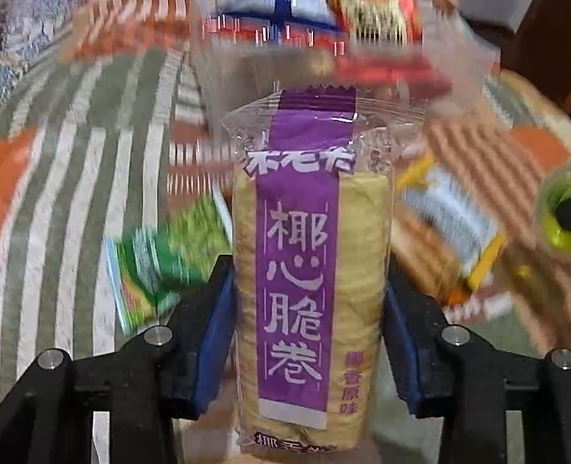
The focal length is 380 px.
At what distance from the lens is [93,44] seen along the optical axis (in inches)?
13.93

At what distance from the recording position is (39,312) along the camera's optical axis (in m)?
0.171

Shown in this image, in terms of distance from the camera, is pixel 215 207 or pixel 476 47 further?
pixel 476 47

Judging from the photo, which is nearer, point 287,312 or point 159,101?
point 287,312

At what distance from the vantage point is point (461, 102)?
1.010 ft

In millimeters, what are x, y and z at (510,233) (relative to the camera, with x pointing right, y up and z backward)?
(162, -7, -238)

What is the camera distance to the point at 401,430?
15.1cm

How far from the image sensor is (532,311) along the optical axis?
0.194 m

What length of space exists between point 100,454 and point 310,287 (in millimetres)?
136

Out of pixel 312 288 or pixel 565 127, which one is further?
pixel 565 127

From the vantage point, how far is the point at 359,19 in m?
0.252

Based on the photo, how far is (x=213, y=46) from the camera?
20.0 cm

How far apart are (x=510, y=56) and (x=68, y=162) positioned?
8.415 ft

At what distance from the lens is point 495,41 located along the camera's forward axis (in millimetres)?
1900

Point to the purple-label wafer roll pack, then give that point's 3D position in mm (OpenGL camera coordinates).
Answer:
(308, 264), at (6, -8, -95)

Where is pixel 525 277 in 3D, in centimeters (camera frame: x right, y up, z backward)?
(15.7, -3.6, -21.2)

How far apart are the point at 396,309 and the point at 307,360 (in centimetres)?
2.9

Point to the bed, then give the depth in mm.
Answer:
[3, 203], 190 mm

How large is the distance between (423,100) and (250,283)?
261mm
